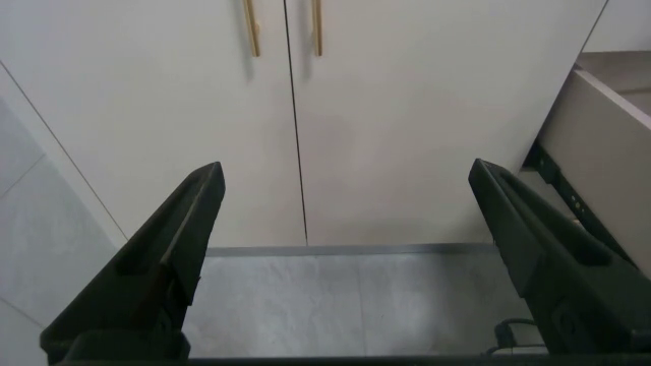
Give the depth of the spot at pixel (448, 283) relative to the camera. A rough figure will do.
0.78 meters
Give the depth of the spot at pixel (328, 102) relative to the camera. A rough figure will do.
0.50 meters
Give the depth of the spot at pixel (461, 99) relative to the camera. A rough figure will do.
0.51 meters
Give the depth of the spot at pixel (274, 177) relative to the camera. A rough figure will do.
0.61 meters
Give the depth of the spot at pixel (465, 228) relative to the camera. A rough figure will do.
0.72 meters
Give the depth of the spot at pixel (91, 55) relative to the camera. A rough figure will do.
0.45 meters
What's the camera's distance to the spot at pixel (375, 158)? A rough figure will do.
0.58 meters
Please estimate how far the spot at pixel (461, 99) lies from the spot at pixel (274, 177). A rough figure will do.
0.34 meters
